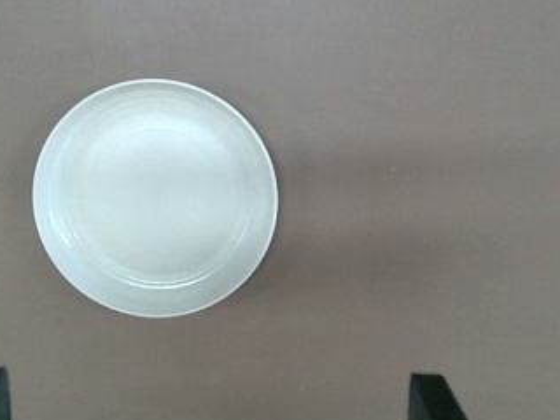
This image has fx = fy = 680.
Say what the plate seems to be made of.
It looks like glazed ceramic, though it could be smooth plastic.
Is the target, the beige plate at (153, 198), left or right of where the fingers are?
Left
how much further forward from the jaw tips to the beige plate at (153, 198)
0.404 m
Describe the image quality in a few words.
Slightly soft, with dim, muted lighting.
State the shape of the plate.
The plate is round.
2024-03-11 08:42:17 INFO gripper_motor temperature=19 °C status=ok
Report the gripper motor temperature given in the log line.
The gripper motor temperature is 19 °C.
